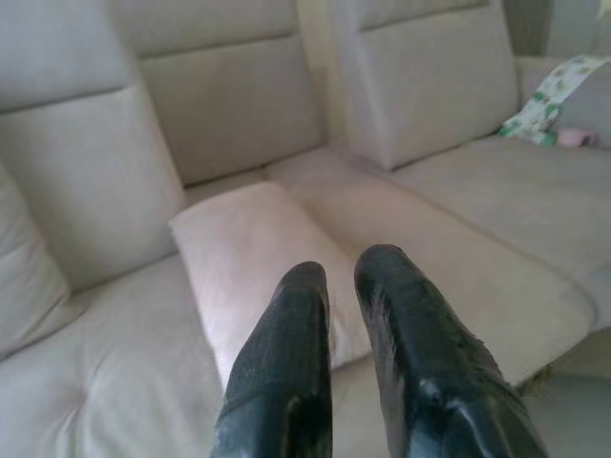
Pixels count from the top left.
spatial distance the patterned cloth located at [554, 91] to the point at [598, 100] (inches) = 5.2
depth at the point at [147, 98] (inches) = 35.0
closest to lens, the point at [233, 235] or the patterned cloth located at [554, 91] = point at [233, 235]
camera-nearest of the point at [101, 439] and the point at [145, 176] = point at [101, 439]
the point at [495, 223] depth value (inches) = 35.3
viewer distance to the point at [598, 100] (inches) = 43.7
camera depth of the point at [348, 42] (inches) = 42.3
